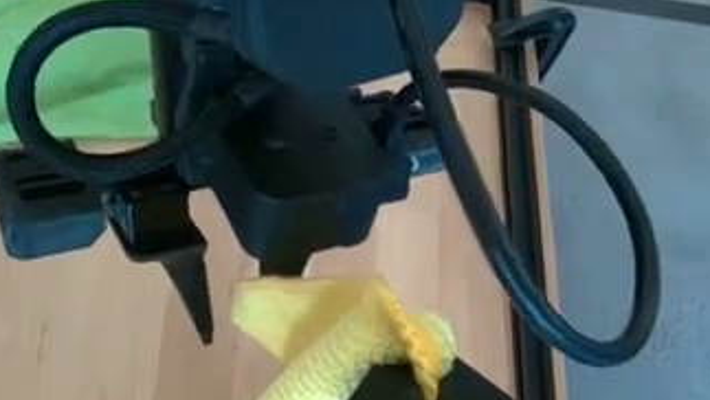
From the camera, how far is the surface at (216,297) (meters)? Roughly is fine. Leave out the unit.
0.48
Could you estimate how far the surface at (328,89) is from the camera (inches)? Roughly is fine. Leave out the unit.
7
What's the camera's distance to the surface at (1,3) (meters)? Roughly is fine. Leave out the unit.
0.51
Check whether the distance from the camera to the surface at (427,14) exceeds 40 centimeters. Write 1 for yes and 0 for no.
0
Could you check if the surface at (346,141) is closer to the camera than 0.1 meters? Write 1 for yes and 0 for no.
0
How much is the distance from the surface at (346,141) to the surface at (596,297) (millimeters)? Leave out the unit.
1318
